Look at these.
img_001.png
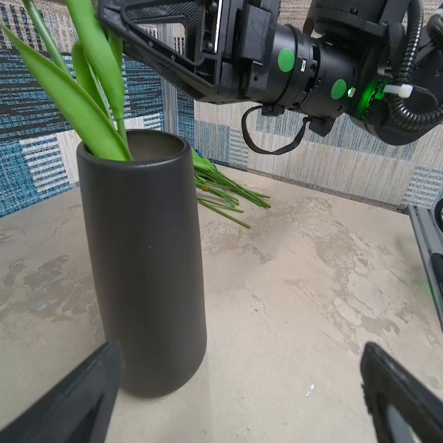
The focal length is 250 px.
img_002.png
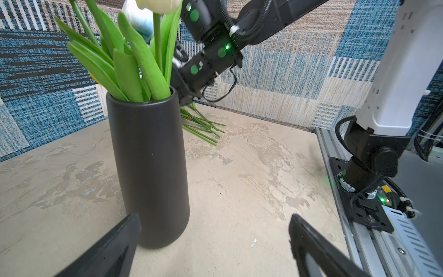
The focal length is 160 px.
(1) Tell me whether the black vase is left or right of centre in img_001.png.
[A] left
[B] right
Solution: [A]
